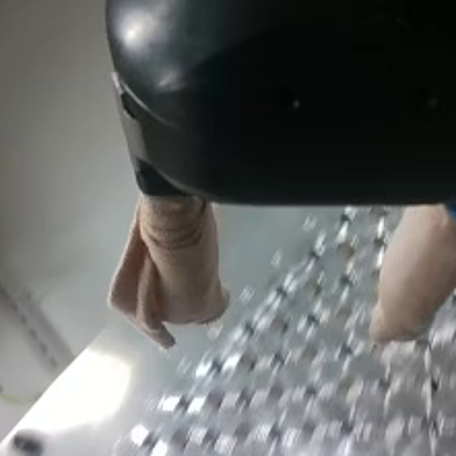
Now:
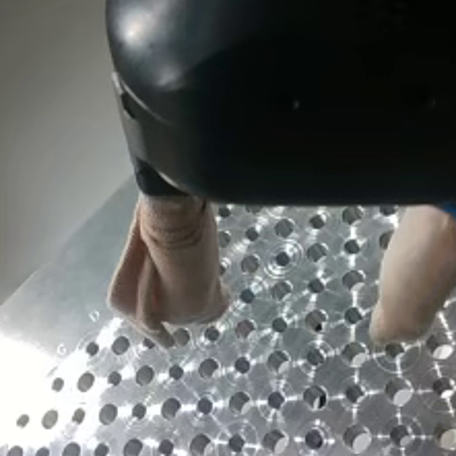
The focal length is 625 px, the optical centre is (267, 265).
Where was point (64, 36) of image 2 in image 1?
[85, 19]
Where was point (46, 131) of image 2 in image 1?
[72, 117]
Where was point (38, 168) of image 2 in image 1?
[65, 155]
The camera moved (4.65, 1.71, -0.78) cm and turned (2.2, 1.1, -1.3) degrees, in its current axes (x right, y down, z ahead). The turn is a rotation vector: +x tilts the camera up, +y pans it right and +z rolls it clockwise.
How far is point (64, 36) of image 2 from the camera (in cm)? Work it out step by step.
Match in image 1: (85, 19)
Lens distortion: small
With the camera's turn undone = (85, 19) rotated by (-2.2, -1.1, 1.3) degrees = (80, 41)
Shift in x = 80 - 64 = 16 px
Pixels from centre = 80 - 267 = -187 px
Depth = (focal length * move right - pixels from centre * move ahead) / shift = (625 * 4.65 - (-187) * (-0.78)) / 16 = (2906.25 - 145.86) / 16 = 2760.39 / 16 = 172.5 cm
